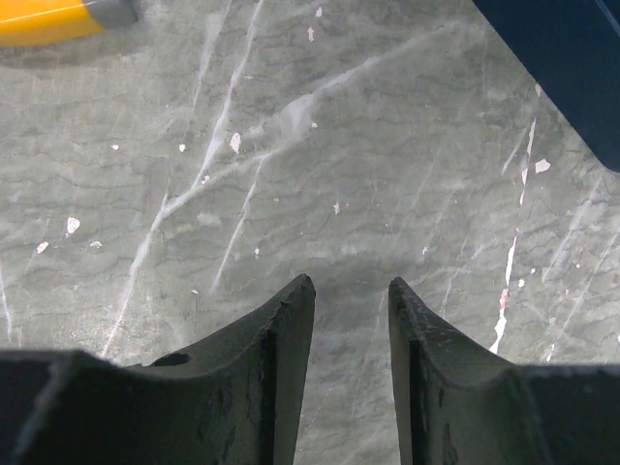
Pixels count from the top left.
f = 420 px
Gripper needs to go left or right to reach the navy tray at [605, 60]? Should be right.
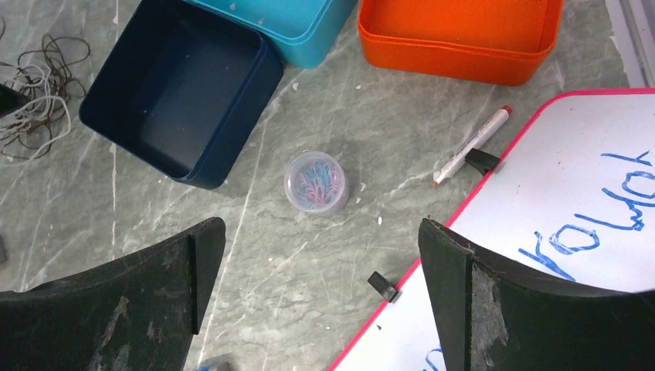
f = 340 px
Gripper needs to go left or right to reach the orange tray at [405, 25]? Should be right.
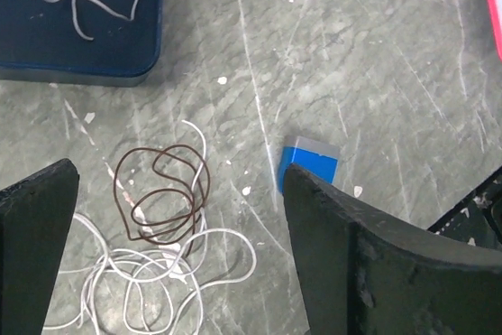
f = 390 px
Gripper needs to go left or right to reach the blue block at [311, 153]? Should be right.
